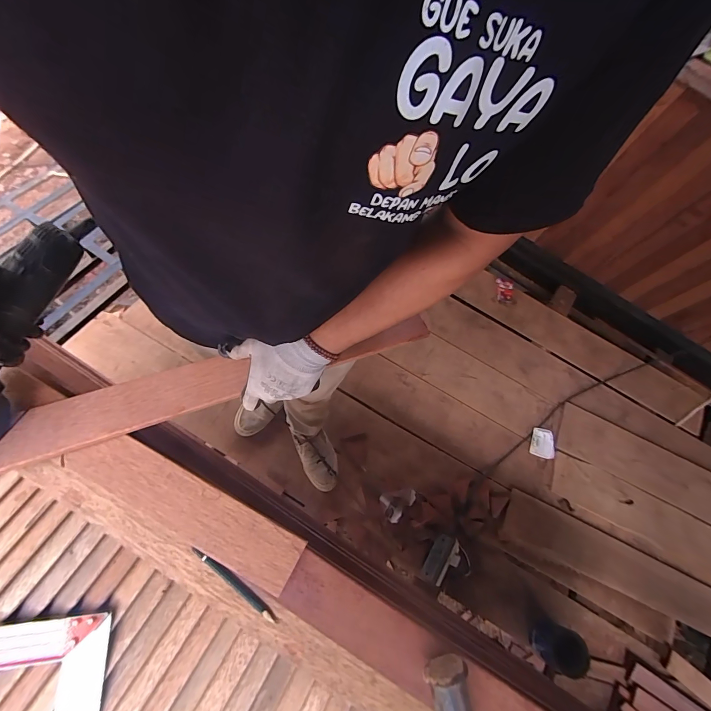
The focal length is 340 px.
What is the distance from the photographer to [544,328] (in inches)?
55.62

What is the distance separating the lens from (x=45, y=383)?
431 millimetres

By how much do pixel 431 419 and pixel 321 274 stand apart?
1.069m

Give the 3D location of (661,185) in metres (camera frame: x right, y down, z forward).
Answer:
(0.968, -0.537, 1.089)

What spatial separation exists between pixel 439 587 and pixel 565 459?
0.637 meters

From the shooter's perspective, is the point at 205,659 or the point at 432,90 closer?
the point at 432,90

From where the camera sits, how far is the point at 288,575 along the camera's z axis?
1.339ft

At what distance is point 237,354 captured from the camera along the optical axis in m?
0.461

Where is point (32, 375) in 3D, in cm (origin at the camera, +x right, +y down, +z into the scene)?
(-40.3, 2.5, 42.9)

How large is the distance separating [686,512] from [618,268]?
885 millimetres

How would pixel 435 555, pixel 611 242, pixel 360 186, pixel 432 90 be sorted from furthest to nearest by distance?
pixel 611 242 → pixel 435 555 → pixel 360 186 → pixel 432 90

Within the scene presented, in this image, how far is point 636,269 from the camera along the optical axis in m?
1.253

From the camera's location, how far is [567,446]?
1.267 m

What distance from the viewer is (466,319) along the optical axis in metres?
1.390

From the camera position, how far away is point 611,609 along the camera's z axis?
105.4 centimetres

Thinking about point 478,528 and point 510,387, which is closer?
point 478,528

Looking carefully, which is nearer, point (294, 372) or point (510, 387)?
point (294, 372)

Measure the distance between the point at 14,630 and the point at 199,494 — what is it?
0.221 meters

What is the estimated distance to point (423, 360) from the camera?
130.6 centimetres

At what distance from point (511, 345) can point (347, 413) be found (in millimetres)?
710

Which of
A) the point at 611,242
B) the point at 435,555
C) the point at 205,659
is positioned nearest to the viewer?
the point at 205,659

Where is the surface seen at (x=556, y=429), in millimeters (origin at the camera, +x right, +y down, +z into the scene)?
(753, 279, 1290)

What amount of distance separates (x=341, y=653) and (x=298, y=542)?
0.436 feet
